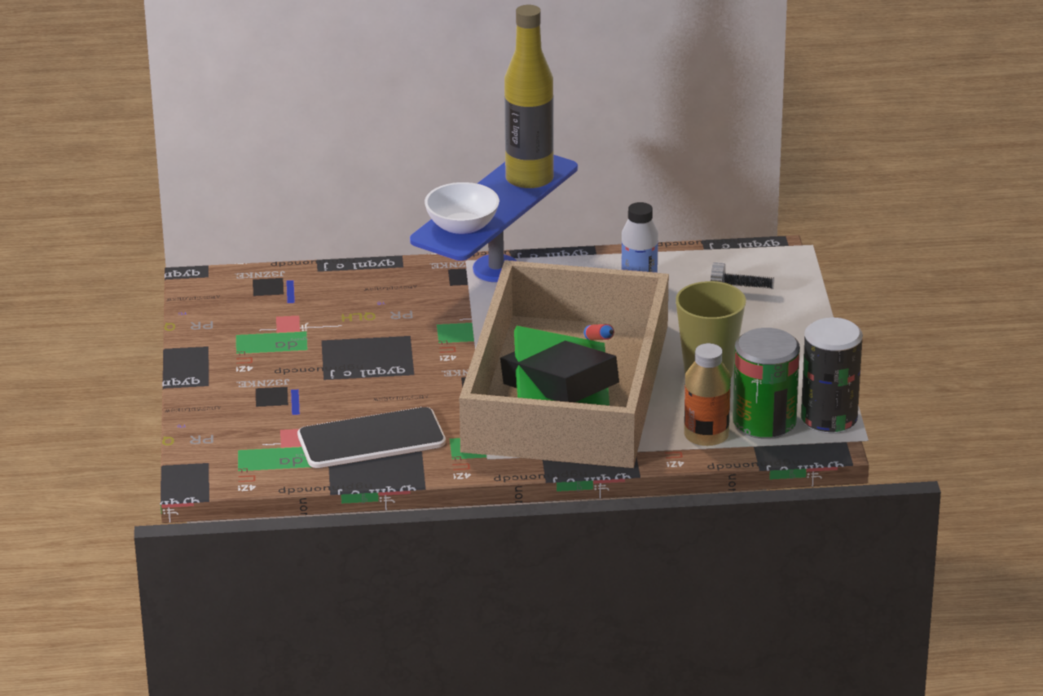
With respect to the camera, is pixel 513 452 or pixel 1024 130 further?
pixel 1024 130

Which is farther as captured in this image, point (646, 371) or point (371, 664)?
point (646, 371)

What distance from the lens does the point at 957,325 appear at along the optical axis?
504.7 centimetres

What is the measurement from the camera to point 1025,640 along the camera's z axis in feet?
14.375

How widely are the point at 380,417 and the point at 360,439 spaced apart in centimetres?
4.9

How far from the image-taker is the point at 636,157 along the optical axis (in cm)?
422.3

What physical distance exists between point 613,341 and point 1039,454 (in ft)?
3.751

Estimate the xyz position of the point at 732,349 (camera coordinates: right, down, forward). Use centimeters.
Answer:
(24.7, 0.1, 373.5)

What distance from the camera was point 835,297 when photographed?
201.52 inches

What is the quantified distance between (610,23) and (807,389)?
68.6 centimetres

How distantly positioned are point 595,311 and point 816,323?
0.330m

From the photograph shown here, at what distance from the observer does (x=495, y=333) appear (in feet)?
12.349

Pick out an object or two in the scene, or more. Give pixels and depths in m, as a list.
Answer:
- marker [599,332]: 3.688 m

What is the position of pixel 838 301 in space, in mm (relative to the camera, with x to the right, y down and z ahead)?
(509, -75, 5110)

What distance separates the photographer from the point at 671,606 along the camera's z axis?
331.7cm

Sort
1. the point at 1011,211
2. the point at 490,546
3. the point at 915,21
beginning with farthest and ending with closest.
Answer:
the point at 915,21
the point at 1011,211
the point at 490,546

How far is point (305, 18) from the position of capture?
406.9 cm

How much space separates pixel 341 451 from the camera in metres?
3.637
